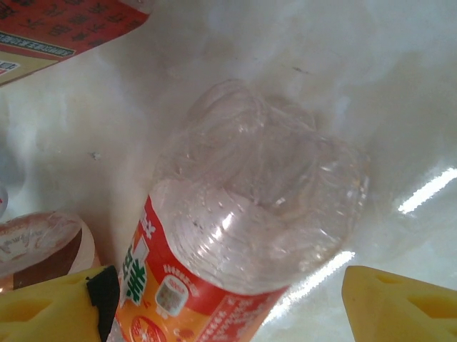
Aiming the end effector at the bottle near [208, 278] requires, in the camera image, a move up.
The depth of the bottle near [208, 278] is seven centimetres.
